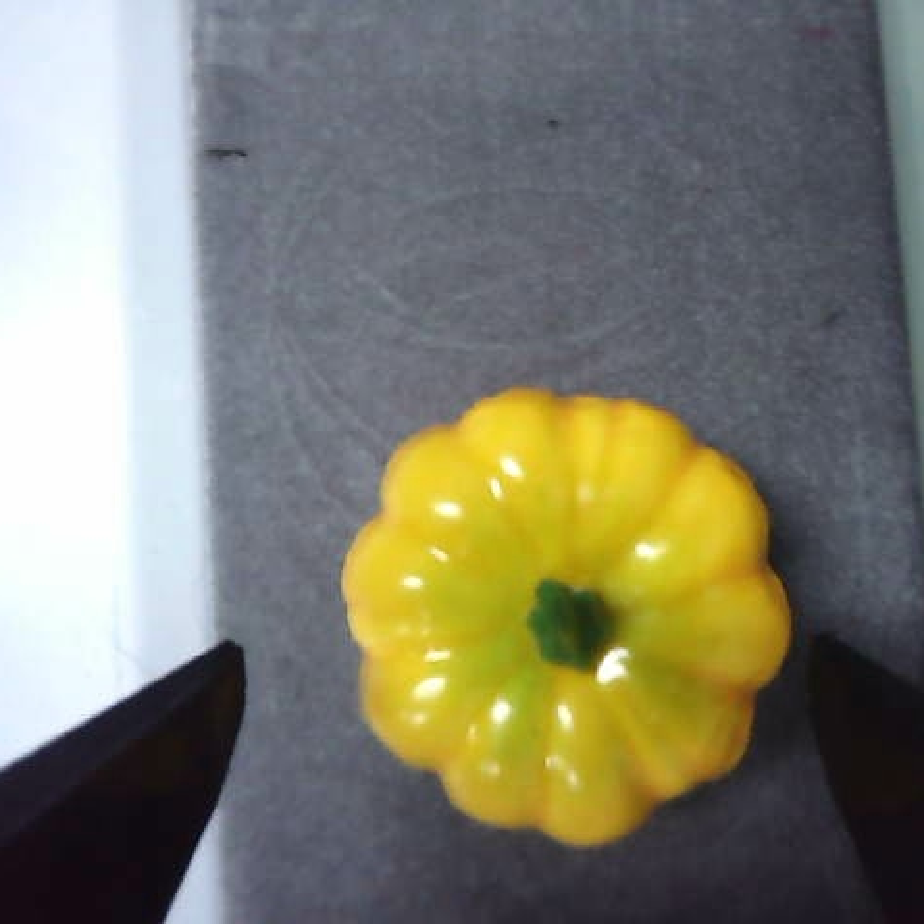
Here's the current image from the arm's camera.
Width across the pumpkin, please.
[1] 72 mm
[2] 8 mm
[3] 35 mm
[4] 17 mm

[1]

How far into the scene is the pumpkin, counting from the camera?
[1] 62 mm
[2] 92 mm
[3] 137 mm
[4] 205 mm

[3]

